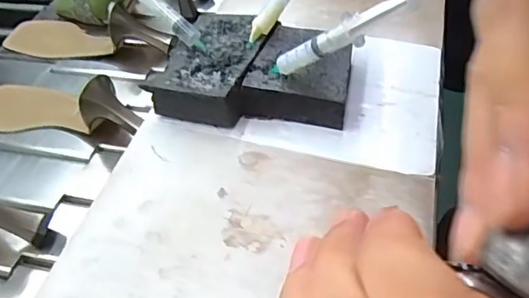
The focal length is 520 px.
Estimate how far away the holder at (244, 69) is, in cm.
47.5
